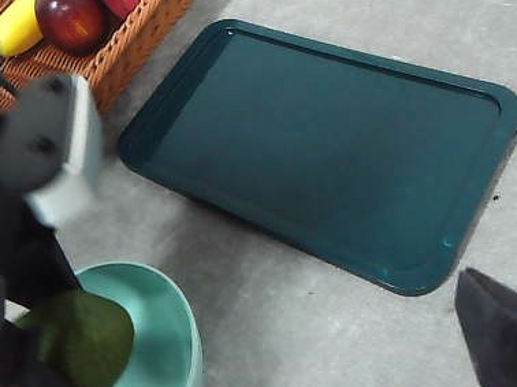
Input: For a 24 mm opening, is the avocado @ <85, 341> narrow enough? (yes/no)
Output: no
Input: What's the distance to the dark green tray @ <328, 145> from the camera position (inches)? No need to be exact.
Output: 17 in
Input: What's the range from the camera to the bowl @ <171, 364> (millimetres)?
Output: 363 mm
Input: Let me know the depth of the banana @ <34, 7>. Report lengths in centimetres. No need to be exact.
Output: 53 cm
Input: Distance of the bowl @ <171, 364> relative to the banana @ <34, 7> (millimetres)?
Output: 329 mm
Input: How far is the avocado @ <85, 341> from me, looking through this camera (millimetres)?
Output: 267 mm
